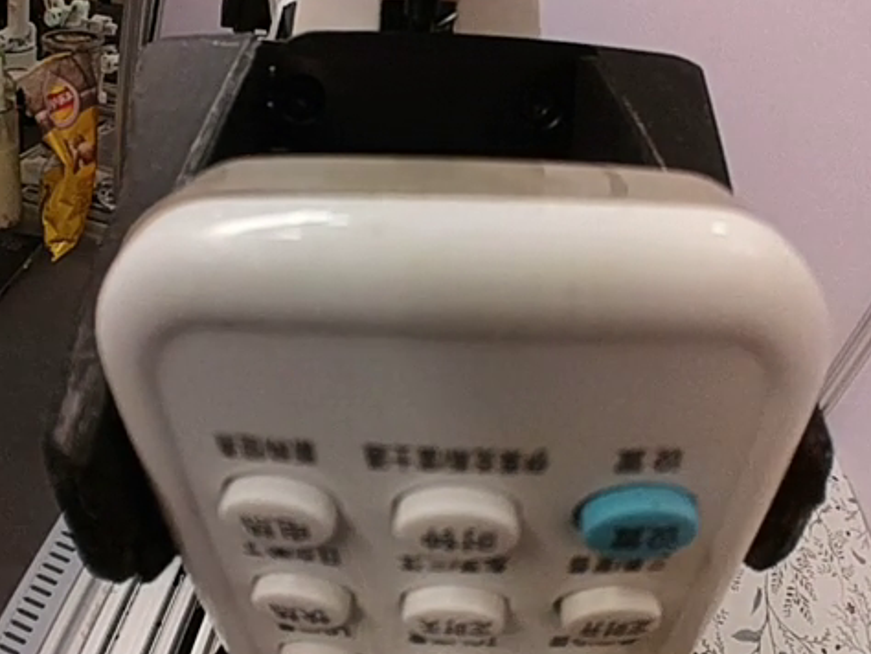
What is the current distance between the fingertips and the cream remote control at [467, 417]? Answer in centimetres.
7.3 centimetres
